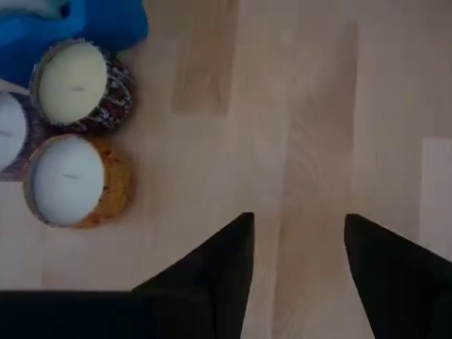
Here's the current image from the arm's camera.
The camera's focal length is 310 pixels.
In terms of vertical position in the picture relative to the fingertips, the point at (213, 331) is further down.
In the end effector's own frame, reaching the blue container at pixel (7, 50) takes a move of 7.0 inches to the left, 2.5 inches up and 4.4 inches forward.
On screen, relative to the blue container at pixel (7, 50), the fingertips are lower.
